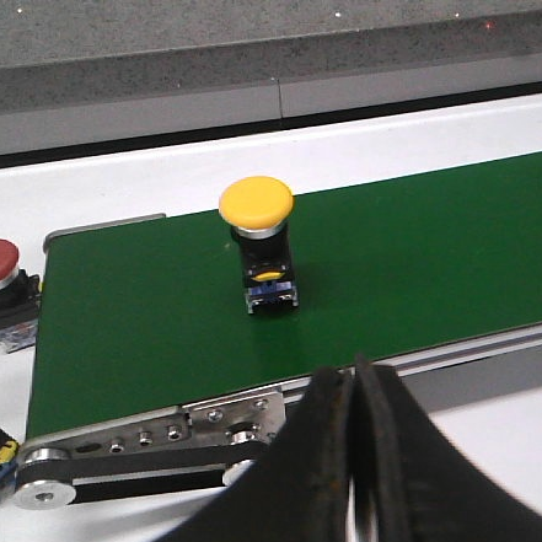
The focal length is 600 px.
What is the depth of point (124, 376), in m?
0.324
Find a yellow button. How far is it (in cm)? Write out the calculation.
Location: (257, 202)
Endpoints: (219, 202), (293, 202)
Size in pixels = 293 - 219 = 74 px
Real size ~ 3.5 cm
Depth = focal length * real size / size in pixels = 600 * 3.5 / 74 = 28.4 cm
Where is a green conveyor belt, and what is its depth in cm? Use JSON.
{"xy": [424, 261], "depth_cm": 38.0}
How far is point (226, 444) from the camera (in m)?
0.322
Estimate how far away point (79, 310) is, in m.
0.356
